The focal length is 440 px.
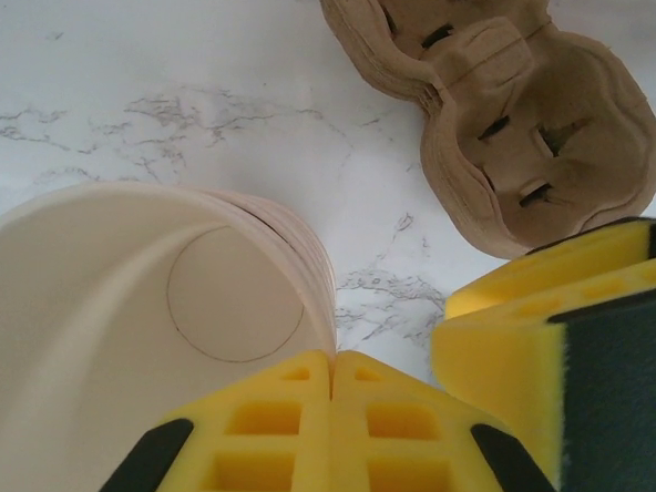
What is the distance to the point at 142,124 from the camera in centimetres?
29.3

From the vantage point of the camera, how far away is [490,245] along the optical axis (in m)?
0.220

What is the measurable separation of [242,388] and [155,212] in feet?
0.194

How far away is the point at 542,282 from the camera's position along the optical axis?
130 millimetres

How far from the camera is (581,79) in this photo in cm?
22.1

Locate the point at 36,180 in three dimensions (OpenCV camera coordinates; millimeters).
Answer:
(-202, -46, 297)

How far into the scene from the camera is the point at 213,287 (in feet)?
0.555

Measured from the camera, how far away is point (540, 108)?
0.811ft

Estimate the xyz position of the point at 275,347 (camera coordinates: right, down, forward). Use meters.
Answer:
(-0.021, 0.040, 0.172)

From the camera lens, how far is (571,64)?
22.1 centimetres

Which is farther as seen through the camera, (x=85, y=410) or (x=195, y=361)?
(x=195, y=361)

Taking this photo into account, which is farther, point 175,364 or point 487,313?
point 175,364

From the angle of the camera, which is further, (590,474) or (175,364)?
(175,364)

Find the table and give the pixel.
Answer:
(142, 77)

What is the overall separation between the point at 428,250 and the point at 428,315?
0.045 meters

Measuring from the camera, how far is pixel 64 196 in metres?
0.092

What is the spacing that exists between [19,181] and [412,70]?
27.2 centimetres

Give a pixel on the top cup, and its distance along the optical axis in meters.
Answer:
[109,309], 0.140 meters

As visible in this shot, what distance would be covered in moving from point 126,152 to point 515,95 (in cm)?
24.8
